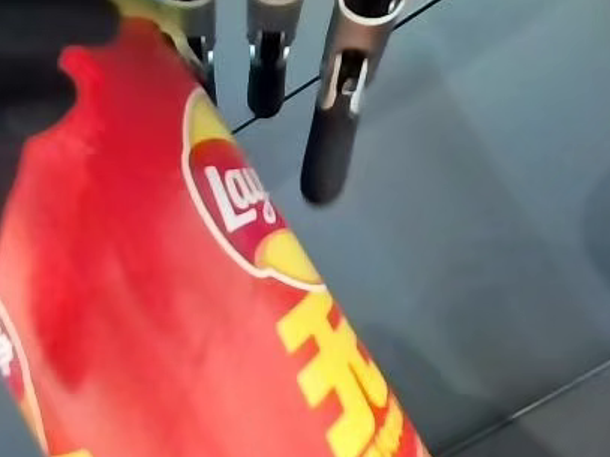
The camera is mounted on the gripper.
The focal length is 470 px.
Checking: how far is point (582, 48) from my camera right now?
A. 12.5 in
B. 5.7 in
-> A
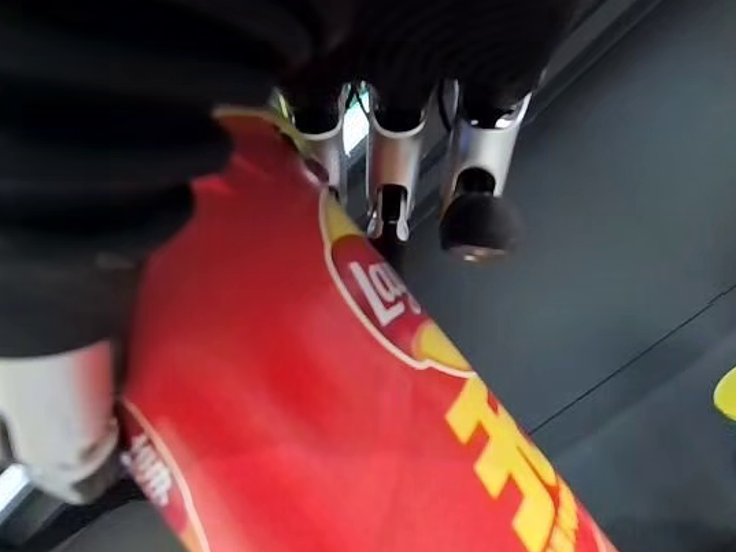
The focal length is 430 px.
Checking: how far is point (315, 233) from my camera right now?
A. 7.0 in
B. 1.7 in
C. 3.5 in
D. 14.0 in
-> C
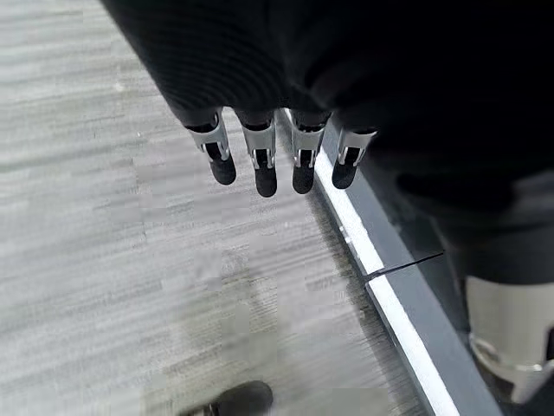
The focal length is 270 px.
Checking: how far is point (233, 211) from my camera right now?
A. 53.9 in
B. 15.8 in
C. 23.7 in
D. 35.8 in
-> C
